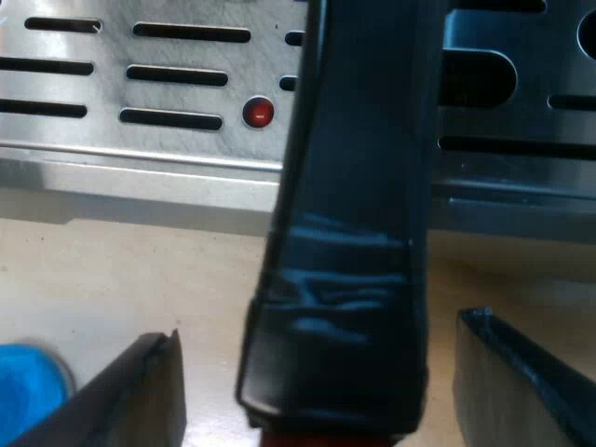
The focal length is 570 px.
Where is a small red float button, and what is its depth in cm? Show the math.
Pixel: (257, 112)
Edge pixels: (243, 112), (274, 112)
Apparent span = 274 - 243 = 31 px
Actual span ≈ 1.1 cm
Distance = focal length × actual span / apparent span = 570 × 1.1 / 31 = 20.2 cm
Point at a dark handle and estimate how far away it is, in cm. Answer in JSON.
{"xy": [349, 233], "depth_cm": 7.9}
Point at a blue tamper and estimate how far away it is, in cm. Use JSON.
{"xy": [26, 384], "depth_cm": 23.4}
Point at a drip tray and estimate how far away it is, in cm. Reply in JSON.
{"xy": [186, 84], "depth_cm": 20.0}
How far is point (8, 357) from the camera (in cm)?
23.8
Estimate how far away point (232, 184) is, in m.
0.20
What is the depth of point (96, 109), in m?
0.20
